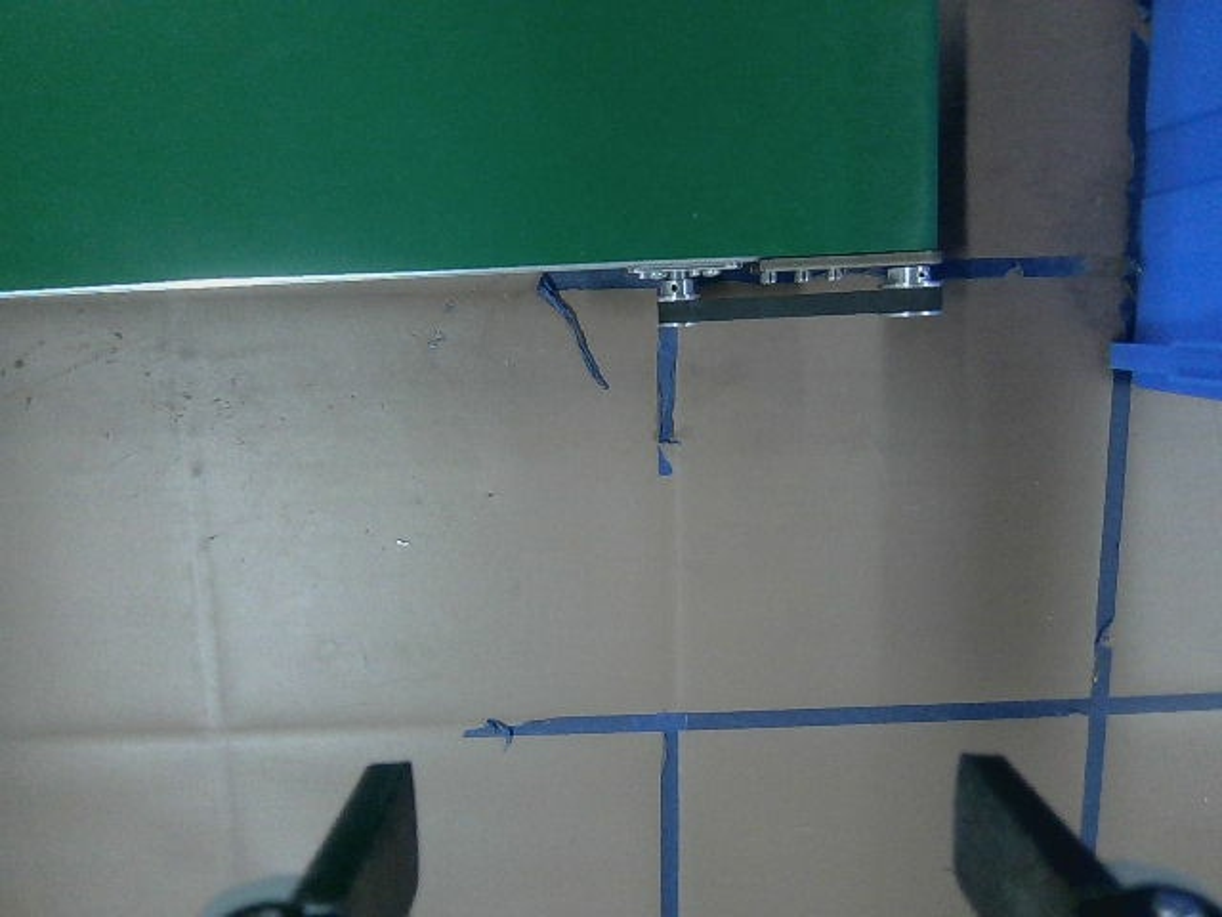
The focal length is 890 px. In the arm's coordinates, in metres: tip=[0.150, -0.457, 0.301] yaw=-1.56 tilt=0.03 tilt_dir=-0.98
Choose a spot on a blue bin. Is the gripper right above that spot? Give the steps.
Blue bin: pixel (1173, 354)
Where the gripper would land: (624, 513)
Gap right in the picture ≈ 0.254 m
Gap up in the picture ≈ 0.076 m
Picture right, in the arm's axes = (cos(yaw), sin(yaw)) = (cos(-1.56), sin(-1.56)) = (0.011, -1.000)
Picture up, in the arm's axes = (-sin(yaw), cos(yaw)) = (1.000, 0.011)
Move = gap right * picture right + gap up * picture up = 0.254 * (0.011, -1.000) + 0.076 * (1.000, 0.011) = (0.079, -0.253) m
New position = tip + move = (0.150, -0.457) + (0.079, -0.253) = (0.229, -0.710) m
Length of the move = sqrt(0.079^2 + (-0.253)^2) = 0.265 m
Lined up (within 0.02 m)? 0.265 >= 0.02, so no
